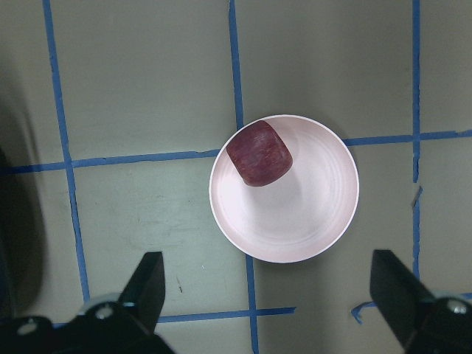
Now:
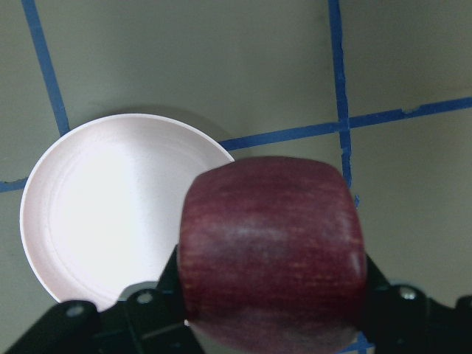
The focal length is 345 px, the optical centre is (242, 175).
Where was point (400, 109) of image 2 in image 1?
[454, 131]
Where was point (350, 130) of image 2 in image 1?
[420, 141]
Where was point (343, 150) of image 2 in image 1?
[414, 154]
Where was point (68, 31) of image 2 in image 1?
[254, 64]
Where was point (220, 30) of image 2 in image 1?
[345, 71]
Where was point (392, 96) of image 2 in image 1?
[449, 122]
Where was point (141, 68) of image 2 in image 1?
[293, 89]
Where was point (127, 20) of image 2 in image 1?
[290, 60]
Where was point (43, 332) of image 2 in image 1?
on the gripper
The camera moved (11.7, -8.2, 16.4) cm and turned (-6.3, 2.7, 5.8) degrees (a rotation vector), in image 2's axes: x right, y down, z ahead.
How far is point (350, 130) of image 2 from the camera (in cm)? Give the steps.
In image 1: (420, 141)
Lens distortion: small
Corrected for the turn = (420, 141) rotated by (6.3, -2.7, -5.8) degrees = (397, 86)
Parallax in x = 397 - 350 = 47 px
Pixels from centre = 397 - 242 = 155 px
Depth = (focal length * move right - pixels from centre * move ahead) / parallax = (345 * 11.7 - 155 * 16.4) / 47 = (4036.5 - 2542) / 47 = 1494.5 / 47 = 31.8 cm
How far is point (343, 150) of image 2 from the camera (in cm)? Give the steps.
In image 1: (414, 154)
Lens distortion: small
Corrected for the turn = (414, 154) rotated by (6.3, -2.7, -5.8) degrees = (392, 100)
Parallax in y = 100 - 150 = -50 px
Pixels from centre = 100 - 175 = -75 px
Depth = (focal length * move down - pixels from centre * move ahead) / parallax = (345 * (-8.2) - (-75) * 16.4) / (-50) = (-2829 - (-1230)) / (-50) = -1599 / (-50) = 32.0 cm
